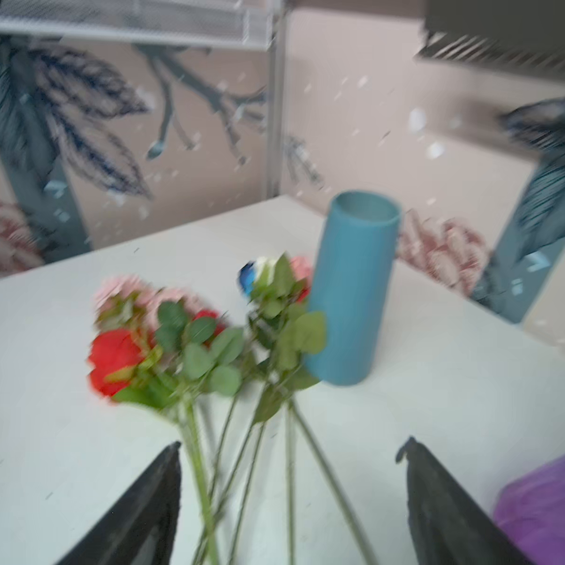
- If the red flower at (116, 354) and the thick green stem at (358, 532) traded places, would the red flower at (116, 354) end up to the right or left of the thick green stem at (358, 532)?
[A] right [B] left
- [A]
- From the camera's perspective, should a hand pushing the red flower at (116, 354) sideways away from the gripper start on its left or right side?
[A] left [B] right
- [B]
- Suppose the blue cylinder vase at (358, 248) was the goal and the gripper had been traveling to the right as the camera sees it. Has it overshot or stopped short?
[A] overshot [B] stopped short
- [B]
